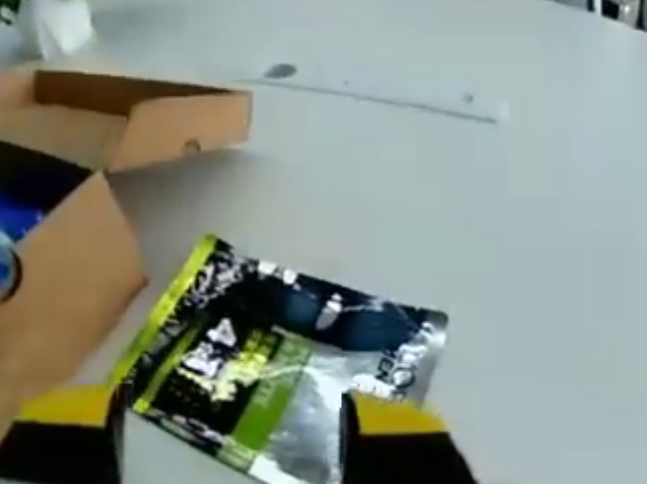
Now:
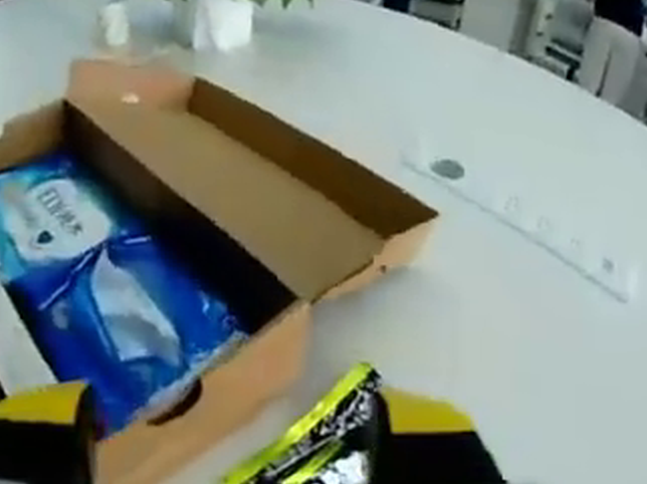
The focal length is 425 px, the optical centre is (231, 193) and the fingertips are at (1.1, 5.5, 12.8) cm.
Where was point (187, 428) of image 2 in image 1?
[36, 316]
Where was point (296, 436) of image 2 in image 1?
[161, 318]
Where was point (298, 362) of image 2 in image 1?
[133, 243]
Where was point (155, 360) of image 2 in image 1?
out of view
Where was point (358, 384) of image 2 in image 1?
[209, 257]
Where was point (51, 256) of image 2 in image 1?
out of view
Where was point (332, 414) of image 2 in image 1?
[192, 289]
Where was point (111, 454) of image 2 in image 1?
out of view
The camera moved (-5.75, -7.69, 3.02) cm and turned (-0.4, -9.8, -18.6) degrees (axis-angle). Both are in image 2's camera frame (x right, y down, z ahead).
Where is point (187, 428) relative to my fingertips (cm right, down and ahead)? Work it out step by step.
Same point in image 1: (36, 316)
Lens distortion: too large to triangulate
Depth ≈ 17.3 cm
Right of the camera ≈ -2.0 cm
Down from the camera ≈ 10.8 cm
Offset = (right, down, depth) - fingertips = (-2.0, 10.8, 17.3) - (1.1, 5.5, 12.8) = (-3.1, 5.3, 4.5) cm
Between the fingers? no
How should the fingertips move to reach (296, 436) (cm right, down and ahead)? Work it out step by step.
Same point in image 1: (161, 318)
Lens distortion: too large to triangulate
Depth ≈ 21.0 cm
Right of the camera ≈ 3.7 cm
Down from the camera ≈ 13.7 cm
Offset = (right, down, depth) - fingertips = (3.7, 13.7, 21.0) - (1.1, 5.5, 12.8) = (2.6, 8.2, 8.2) cm
Between the fingers? no
